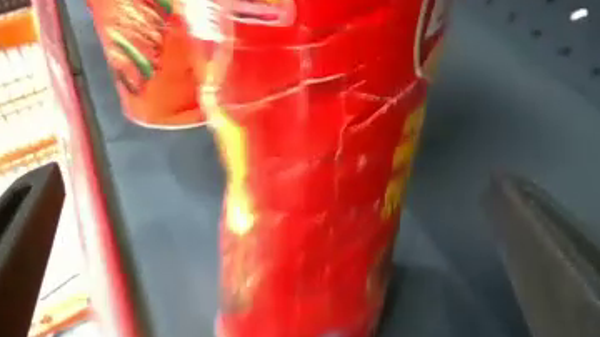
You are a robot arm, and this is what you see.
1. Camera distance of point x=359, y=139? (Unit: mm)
132 mm
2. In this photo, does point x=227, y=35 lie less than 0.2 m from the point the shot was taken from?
yep
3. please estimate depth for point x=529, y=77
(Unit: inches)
16 in
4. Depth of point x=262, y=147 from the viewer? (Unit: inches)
5 in
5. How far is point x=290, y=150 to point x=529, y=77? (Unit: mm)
319 mm
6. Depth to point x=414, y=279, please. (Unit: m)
0.28 m
